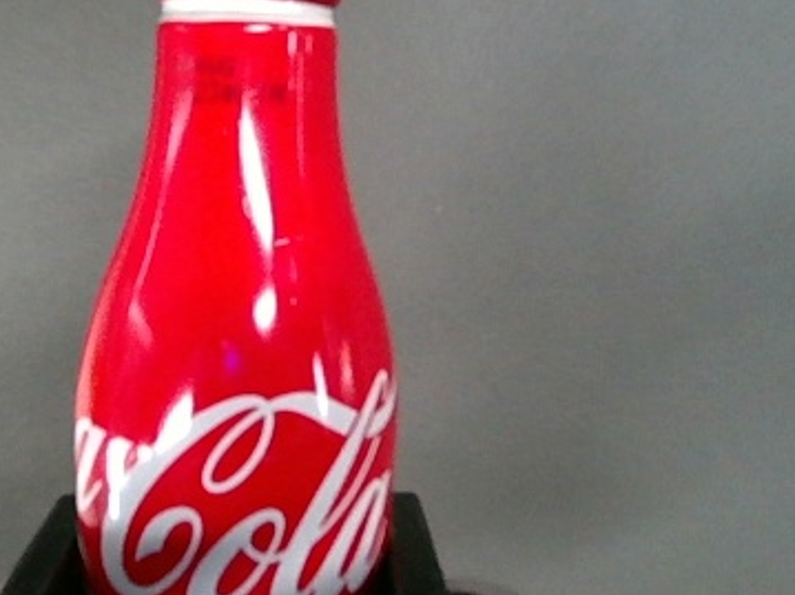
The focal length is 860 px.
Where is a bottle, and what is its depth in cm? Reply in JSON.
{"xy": [238, 421], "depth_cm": 10.9}
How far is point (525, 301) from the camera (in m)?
0.283
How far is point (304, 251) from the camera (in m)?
0.112
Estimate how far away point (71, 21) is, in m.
0.269
